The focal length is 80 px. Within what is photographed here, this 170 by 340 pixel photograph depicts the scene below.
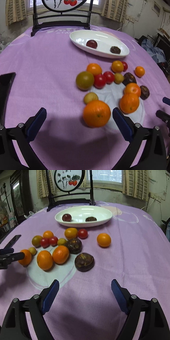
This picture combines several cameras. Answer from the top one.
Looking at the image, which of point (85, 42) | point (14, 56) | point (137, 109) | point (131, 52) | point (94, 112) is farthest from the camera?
point (131, 52)

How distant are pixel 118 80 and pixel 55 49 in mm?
225

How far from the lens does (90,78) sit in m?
0.16

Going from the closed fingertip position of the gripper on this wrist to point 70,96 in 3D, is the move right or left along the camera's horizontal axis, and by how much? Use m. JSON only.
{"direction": "left", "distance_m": 0.020}

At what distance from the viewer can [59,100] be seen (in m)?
0.15

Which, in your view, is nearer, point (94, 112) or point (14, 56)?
point (94, 112)

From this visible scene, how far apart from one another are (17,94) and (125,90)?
0.25 metres

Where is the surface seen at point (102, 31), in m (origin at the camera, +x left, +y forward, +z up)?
(-0.124, 0.439, 0.351)

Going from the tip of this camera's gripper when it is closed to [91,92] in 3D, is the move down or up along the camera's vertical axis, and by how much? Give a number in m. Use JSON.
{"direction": "up", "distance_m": 0.022}

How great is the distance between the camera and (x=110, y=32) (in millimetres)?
462

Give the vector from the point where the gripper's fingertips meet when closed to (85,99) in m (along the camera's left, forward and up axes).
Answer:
(-0.011, 0.013, 0.011)

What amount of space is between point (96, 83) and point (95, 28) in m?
0.51

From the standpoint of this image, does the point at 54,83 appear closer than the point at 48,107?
No

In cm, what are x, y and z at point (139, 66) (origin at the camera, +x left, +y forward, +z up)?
(-18.8, 22.9, 6.3)

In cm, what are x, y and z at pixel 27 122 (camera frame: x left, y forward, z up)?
(6.0, 6.3, -4.0)

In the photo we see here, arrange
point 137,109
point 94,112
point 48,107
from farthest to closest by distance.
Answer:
1. point 137,109
2. point 48,107
3. point 94,112

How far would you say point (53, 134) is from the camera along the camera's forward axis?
10.9 cm

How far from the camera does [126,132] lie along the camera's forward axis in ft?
0.21

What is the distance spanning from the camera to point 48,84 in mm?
165

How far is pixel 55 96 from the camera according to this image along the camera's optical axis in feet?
0.50

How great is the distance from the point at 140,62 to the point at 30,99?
43.1 cm

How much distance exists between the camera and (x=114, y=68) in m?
0.21

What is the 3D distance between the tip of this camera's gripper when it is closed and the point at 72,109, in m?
0.02

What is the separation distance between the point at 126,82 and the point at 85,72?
11.7 cm

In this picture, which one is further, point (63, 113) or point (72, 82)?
point (72, 82)

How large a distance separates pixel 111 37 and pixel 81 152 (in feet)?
1.56

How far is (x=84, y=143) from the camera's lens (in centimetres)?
10.9
